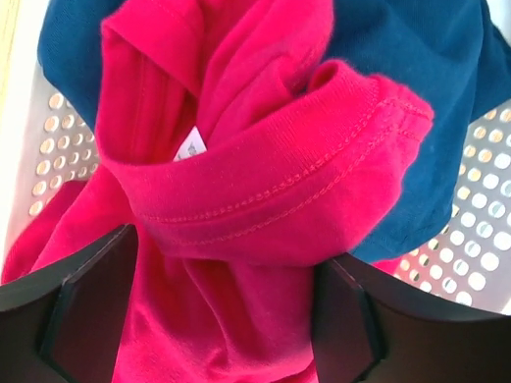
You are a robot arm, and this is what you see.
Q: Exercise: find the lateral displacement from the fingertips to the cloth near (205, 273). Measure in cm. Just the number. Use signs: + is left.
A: +0.2
